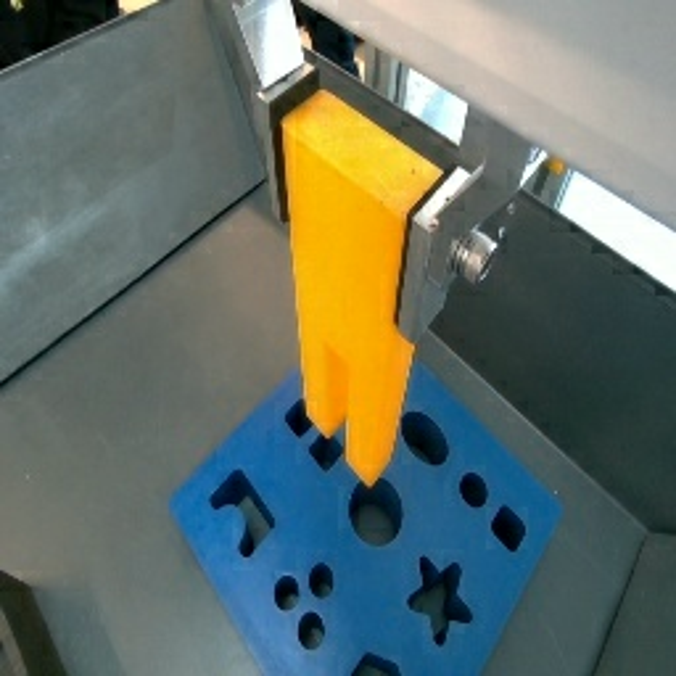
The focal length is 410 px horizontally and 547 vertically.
The blue board @ <397, 529> appears at a camera distance of 34cm.
The point at <569, 532> appears at a camera distance of 37cm.
The point at <487, 510> appears at a camera distance of 33cm.
The point at <582, 273> appears at a camera distance of 34cm.
The point at <178, 439> appears at a camera distance of 41cm.
The point at <220, 228> appears at a camera distance of 56cm.
The estimated depth of the point at <46, 275> from the camera is 46cm.
